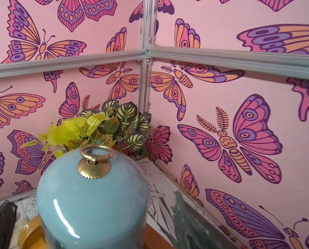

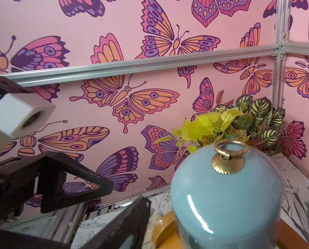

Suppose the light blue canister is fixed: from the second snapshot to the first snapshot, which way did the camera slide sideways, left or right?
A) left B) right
B
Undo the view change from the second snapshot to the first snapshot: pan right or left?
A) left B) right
A
